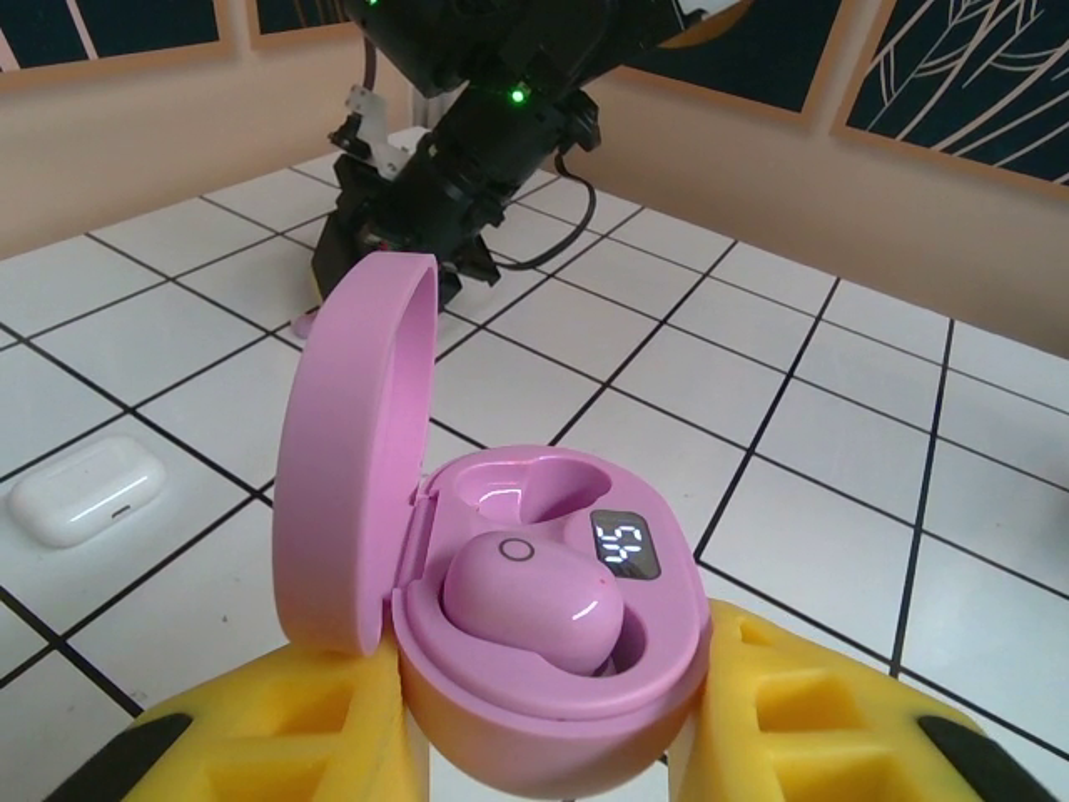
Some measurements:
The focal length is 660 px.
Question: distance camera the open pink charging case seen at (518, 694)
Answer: 6.7 cm

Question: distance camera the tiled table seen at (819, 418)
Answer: 43.8 cm

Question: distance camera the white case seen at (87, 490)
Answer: 29.7 cm

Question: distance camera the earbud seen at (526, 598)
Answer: 7.3 cm

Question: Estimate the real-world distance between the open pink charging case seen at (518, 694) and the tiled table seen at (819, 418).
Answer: 41.9 cm

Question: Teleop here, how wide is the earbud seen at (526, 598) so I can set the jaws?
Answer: 1.3 cm

